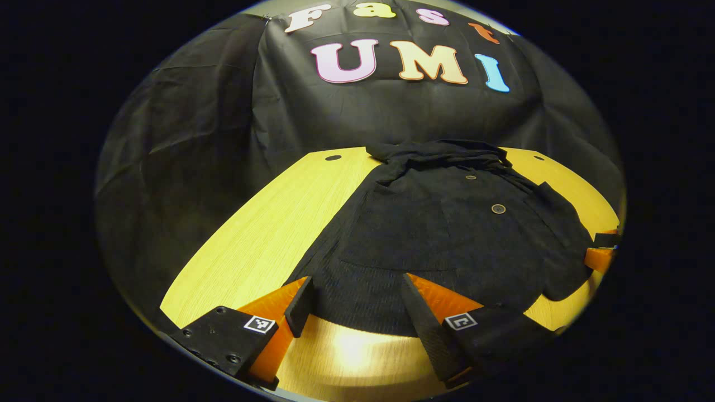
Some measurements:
The estimated depth of pixel (302, 258) from the camera is 17.5cm.
Measured in 3D, the distance from pixel (302, 258) to pixel (253, 149) is 72.2cm.
From the viewpoint of this photo, pixel (281, 247) is 19.3cm away.
The actual distance between pixel (370, 134) and pixel (467, 178) is close to 51.5cm.
